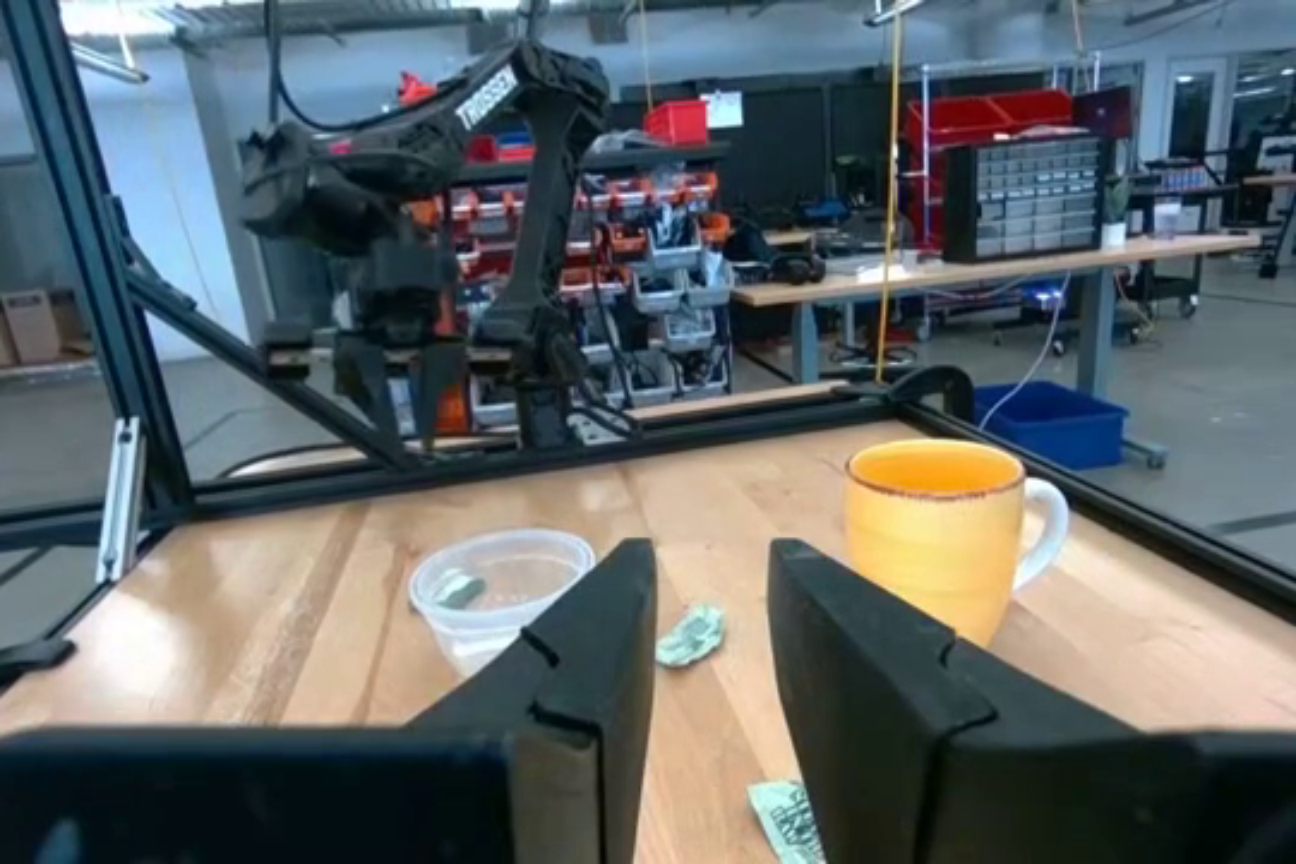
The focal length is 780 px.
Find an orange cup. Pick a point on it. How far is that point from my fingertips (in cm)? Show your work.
Where the fingertips would meet: pixel (711, 569), depth ≈ 10.9 cm
Orange cup: pixel (968, 519), depth ≈ 36.4 cm
Forward = object depth − fingertip depth = 36.4 − 10.9 = 25.5 cm
Right of the fingertips ≈ 14.6 cm
Down from the fingertips ≈ 2.0 cm
Total distance = √(forward² + right² + down²) = √(25.5² + 14.6² + 2.0²) = 29.5 cm
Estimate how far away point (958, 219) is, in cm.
279.7
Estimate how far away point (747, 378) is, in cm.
356.2
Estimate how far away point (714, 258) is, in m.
2.49
